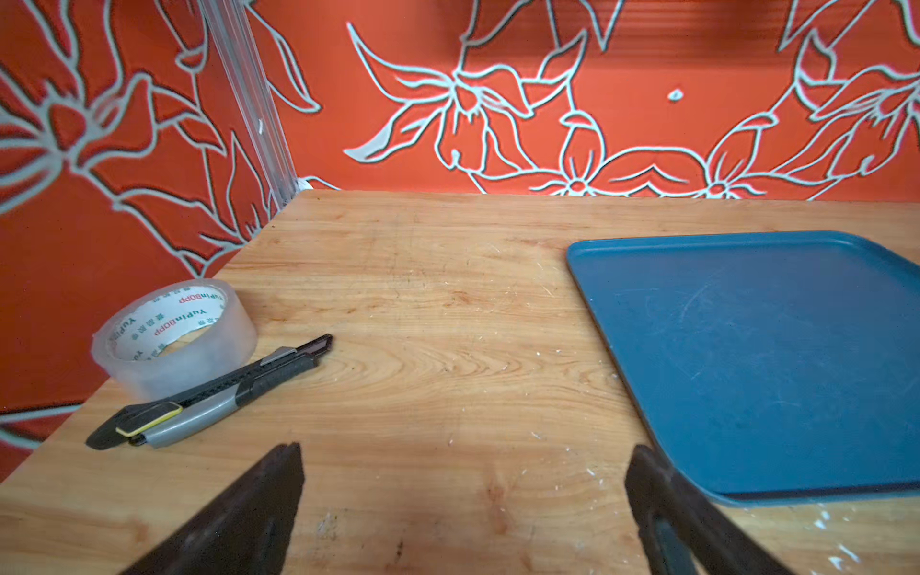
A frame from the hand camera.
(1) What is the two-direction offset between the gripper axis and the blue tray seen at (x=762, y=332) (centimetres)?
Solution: Right: 26.7 cm; down: 8.4 cm.
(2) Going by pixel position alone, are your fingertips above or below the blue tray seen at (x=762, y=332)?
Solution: Below.
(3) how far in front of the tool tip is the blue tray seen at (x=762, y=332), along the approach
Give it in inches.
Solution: About 6.9 in.
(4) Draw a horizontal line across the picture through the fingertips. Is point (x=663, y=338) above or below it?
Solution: Above.
